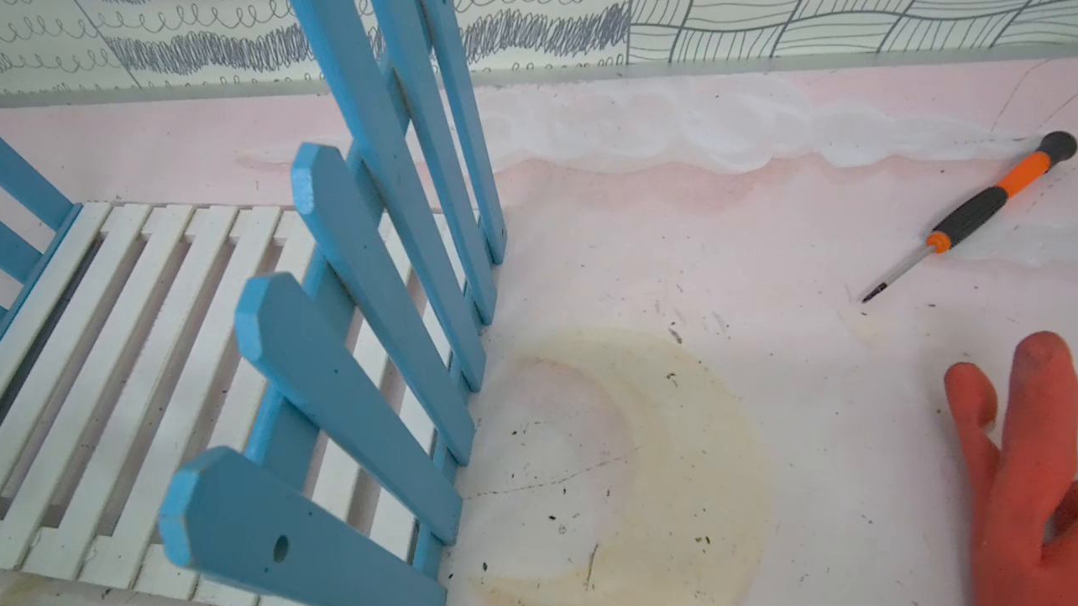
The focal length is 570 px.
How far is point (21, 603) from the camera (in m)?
0.27
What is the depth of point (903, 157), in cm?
31.9
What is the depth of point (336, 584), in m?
0.15
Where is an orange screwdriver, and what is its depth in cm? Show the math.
Location: (1054, 149)
Edges: (867, 293), (1071, 135)
Size in pixels = √((1071 - 867)² + (293 - 135)²) = 258 px
True size ≈ 13.4 cm
Distance = focal length × true size / size in pixels = 570 × 13.4 / 258 = 29.6 cm
